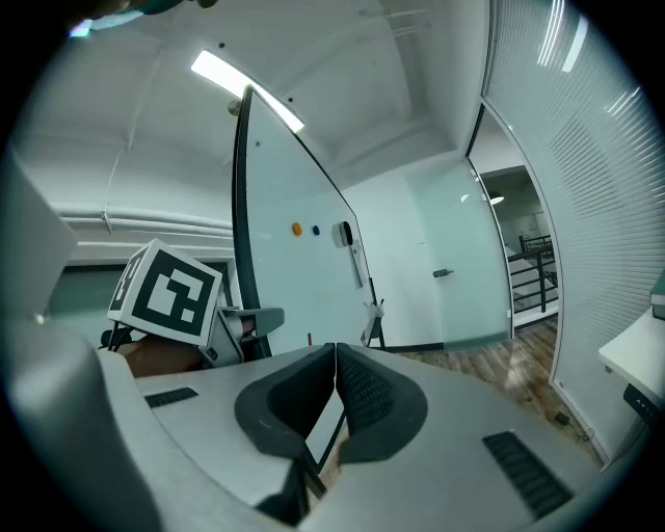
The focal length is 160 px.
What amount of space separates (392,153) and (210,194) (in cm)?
277.2

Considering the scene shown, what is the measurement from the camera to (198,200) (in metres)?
1.672

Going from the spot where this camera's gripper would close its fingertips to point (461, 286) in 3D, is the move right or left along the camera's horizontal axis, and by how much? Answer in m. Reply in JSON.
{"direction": "right", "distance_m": 1.505}

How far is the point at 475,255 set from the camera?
1447mm

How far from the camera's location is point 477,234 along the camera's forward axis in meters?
1.423

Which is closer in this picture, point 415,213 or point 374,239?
point 415,213

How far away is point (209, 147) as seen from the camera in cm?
162.9

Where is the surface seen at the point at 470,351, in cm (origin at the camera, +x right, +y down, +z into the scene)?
(166.3, 105.9, 141.4)

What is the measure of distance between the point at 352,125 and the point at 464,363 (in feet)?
11.922

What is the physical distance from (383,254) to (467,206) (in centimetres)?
120.3

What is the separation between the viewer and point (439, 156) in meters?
1.577

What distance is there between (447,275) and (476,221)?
0.731 meters

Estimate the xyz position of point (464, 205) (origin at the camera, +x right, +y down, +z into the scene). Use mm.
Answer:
(1549, -709, 1476)

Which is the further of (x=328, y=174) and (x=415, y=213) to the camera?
(x=328, y=174)

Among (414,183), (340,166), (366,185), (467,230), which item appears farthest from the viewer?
(340,166)

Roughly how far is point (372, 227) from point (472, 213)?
127.5 cm

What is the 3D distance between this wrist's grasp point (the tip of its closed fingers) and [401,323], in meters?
2.165

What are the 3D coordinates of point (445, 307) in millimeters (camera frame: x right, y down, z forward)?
(1348, 509, 1641)

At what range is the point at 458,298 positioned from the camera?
155.4 cm

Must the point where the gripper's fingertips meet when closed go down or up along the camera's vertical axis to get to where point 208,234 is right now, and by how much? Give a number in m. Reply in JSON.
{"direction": "up", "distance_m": 0.424}

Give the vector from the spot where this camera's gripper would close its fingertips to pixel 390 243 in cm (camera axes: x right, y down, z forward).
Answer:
(74.6, -33.5, 188.3)

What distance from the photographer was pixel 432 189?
5.453ft

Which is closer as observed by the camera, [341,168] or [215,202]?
[215,202]

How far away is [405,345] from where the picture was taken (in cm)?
189.4

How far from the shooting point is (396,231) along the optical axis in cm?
193.9

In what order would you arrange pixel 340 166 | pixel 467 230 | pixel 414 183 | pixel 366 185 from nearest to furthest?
1. pixel 467 230
2. pixel 414 183
3. pixel 366 185
4. pixel 340 166

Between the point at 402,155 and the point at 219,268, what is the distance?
10.597 ft
